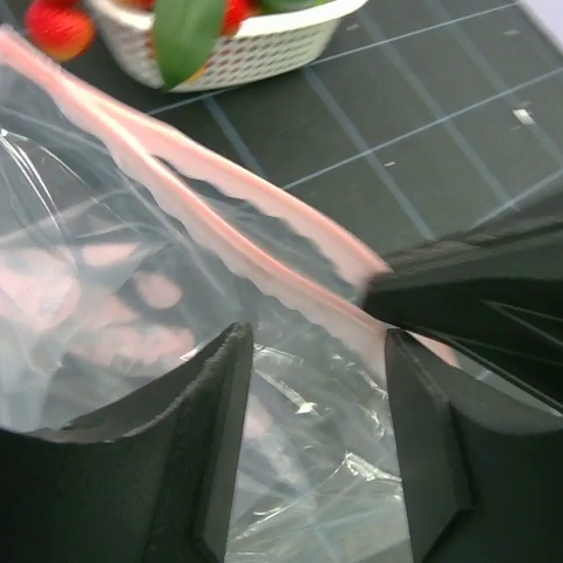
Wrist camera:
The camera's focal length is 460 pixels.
Please indicate whether the gripper jaws are to the right or left of the basket at 276,43 in the image.
right
The basket at 276,43 is where the green leaf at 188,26 has to end up. Which way does it move, left or right?
right
